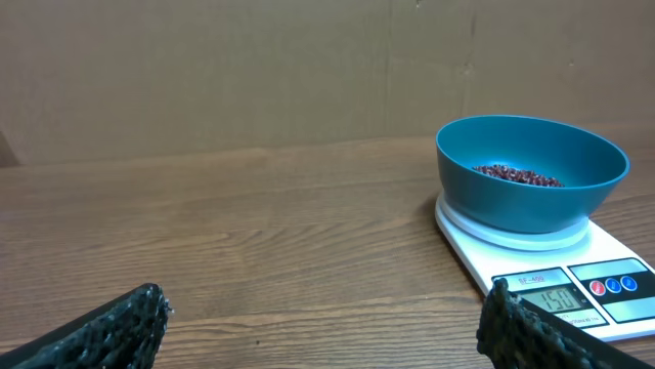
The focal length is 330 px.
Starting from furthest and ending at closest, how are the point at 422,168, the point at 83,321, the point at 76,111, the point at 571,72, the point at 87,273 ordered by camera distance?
the point at 571,72
the point at 76,111
the point at 422,168
the point at 87,273
the point at 83,321

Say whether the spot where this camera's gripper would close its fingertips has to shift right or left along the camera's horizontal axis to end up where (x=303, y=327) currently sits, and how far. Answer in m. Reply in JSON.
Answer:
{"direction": "left", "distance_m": 0.021}

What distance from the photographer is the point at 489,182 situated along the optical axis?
0.283 metres

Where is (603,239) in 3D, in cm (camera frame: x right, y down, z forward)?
(26.9, 5.3, 32.3)

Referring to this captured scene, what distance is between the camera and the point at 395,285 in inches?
12.39

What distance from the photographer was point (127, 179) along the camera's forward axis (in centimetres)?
52.6

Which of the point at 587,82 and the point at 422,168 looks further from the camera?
the point at 587,82

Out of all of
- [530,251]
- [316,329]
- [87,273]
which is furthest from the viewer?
[87,273]

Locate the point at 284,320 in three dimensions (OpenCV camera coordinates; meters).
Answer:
(-0.039, 0.117, 0.288)

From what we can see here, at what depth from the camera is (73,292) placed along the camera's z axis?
1.069 ft

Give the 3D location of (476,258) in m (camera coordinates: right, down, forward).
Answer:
(0.137, 0.069, 0.310)

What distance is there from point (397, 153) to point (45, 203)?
0.539 meters

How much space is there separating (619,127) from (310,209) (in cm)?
61.6

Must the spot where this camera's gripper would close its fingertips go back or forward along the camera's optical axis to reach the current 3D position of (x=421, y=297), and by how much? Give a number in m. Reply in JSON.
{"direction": "forward", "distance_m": 0.206}

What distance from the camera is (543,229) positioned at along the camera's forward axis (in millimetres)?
296

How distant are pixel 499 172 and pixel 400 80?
0.888ft

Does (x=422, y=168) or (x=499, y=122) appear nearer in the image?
(x=499, y=122)

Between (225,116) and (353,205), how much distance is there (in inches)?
11.71

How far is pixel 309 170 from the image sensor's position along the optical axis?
525mm

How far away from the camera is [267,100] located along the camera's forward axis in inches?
22.72

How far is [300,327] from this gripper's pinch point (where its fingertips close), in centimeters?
20.6

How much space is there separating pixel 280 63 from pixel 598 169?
0.452 metres

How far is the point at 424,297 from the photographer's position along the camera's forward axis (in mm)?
301

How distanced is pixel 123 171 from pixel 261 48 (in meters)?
0.308

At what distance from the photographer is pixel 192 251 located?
0.371 metres

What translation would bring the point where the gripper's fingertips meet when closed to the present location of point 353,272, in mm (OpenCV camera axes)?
(25, 53, 238)
